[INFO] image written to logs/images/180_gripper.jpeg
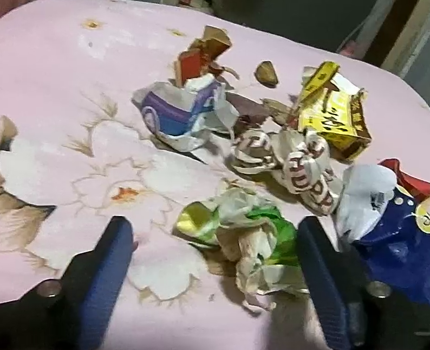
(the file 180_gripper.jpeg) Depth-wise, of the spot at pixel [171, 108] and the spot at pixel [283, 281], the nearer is the spot at pixel [283, 281].
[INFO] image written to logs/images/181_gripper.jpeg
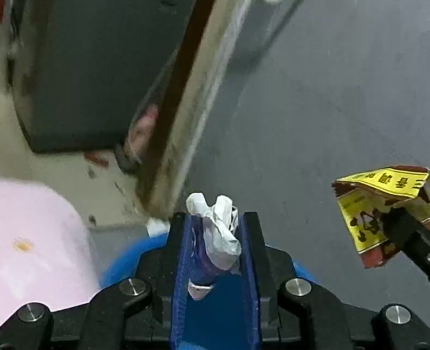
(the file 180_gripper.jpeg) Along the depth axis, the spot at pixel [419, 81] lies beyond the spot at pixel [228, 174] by 75.6 cm.
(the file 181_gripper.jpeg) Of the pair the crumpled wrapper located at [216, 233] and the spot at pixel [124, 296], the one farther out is the crumpled wrapper located at [216, 233].
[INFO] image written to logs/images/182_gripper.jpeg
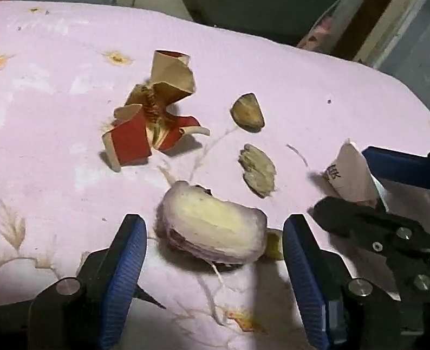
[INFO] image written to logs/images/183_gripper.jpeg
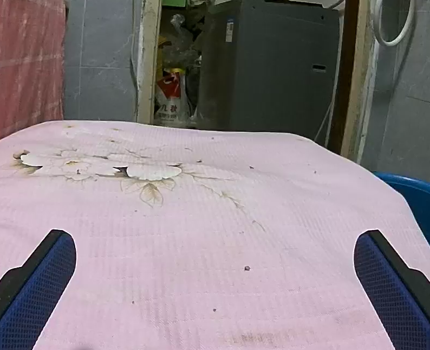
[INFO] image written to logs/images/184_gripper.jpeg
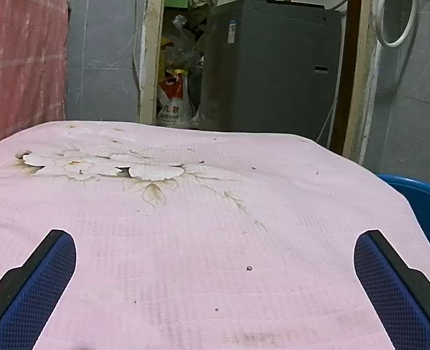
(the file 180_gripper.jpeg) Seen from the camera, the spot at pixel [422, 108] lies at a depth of 31.0 cm.
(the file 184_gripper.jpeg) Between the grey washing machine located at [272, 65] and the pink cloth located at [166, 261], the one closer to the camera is the pink cloth.
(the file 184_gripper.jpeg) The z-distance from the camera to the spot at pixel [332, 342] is 14.3 cm.
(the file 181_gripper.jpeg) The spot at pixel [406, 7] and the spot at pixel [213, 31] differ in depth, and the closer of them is the spot at pixel [406, 7].
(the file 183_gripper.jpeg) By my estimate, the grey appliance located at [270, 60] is 128.6 cm from the camera.
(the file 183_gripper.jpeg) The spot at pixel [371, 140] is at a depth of 109.5 cm.
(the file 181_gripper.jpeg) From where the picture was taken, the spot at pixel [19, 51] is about 114.9 cm away.
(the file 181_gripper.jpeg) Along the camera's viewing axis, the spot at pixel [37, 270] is 19.4 cm out.
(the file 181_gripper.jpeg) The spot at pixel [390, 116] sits 57.8 cm from the camera.
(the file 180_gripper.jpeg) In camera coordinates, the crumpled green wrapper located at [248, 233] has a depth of 11.1 cm.
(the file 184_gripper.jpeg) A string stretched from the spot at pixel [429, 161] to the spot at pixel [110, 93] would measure 97.7 cm.
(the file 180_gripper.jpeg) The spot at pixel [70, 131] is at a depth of 14.8 cm.
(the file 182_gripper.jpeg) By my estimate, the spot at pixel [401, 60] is 87.4 cm from the camera.
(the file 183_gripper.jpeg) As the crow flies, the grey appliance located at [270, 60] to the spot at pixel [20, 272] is 133.1 cm.
